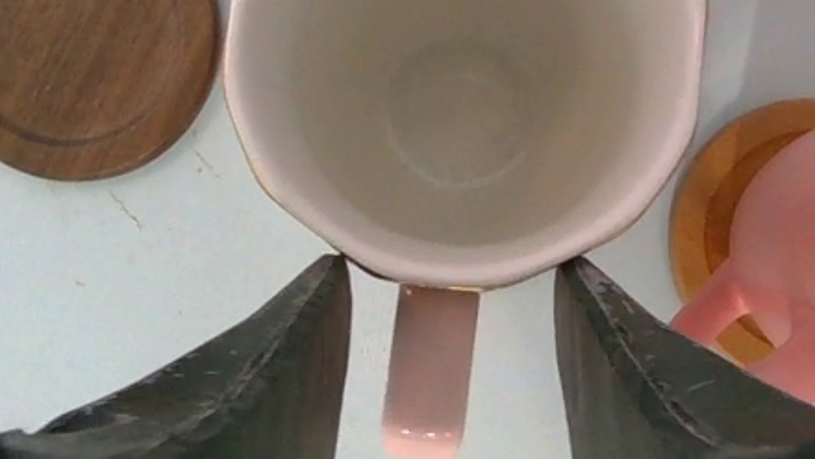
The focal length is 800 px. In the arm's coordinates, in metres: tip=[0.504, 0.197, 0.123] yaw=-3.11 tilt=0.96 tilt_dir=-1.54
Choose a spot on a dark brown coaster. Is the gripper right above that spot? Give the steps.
Dark brown coaster: pixel (75, 12)
Where the gripper would land: (451, 272)
Error right in the picture: about -0.118 m
Error up in the picture: about 0.076 m
Picture right, in the arm's axes = (cos(yaw), sin(yaw)) = (cos(-3.11), sin(-3.11)) = (-1.000, -0.032)
Picture up, in the arm's axes = (-sin(yaw), cos(yaw)) = (0.032, -1.000)
Move = error right * picture right + error up * picture up = -0.118 * (-1.000, -0.032) + 0.076 * (0.032, -1.000) = (0.120, -0.072) m
Target = tip + move = (0.504, 0.197) + (0.120, -0.072) = (0.624, 0.125) m
Length of the move = sqrt(0.120^2 + (-0.072)^2) = 0.140 m
Lined up (within 0.02 m)? 0.140 >= 0.02, so no
